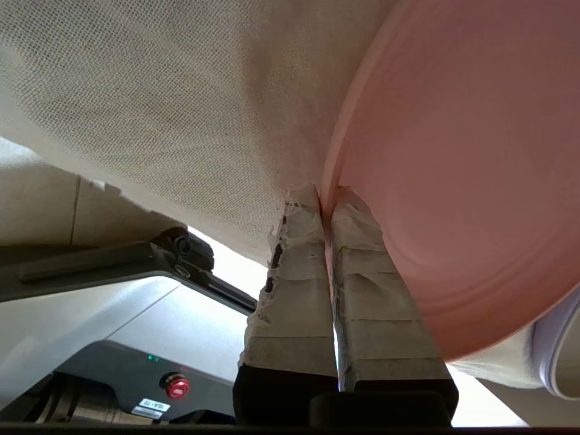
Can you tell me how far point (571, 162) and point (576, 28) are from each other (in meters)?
0.07

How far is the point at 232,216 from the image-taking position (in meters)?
0.15

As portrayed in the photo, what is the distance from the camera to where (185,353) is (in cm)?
46.0

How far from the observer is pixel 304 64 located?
0.426ft

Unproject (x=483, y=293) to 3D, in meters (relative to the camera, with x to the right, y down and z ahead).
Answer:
(0.103, 0.041, 0.208)

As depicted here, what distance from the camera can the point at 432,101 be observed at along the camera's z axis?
15.7 centimetres

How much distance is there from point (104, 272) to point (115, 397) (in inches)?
6.83

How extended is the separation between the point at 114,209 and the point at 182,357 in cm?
27.0

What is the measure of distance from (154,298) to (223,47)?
34.7 centimetres

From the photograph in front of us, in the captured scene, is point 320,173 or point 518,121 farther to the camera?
point 518,121

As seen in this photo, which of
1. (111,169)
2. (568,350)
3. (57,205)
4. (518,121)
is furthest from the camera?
(57,205)

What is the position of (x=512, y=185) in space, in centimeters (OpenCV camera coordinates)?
(11.1, -1.6, 19.6)

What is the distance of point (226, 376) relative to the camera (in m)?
0.51

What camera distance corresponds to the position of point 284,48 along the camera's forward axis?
0.12 metres

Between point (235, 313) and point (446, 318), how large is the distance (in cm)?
31.5

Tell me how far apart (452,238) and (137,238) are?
552 millimetres

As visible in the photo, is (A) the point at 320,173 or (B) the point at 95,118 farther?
(A) the point at 320,173

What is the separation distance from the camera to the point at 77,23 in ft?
0.33

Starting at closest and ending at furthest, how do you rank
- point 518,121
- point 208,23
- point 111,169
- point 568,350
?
1. point 208,23
2. point 111,169
3. point 518,121
4. point 568,350

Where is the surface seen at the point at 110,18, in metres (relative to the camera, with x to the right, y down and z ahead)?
(-0.047, -0.052, 0.103)

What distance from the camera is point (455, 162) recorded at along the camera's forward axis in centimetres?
17.7

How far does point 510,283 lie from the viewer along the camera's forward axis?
21.1 centimetres

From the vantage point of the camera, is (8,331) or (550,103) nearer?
(550,103)
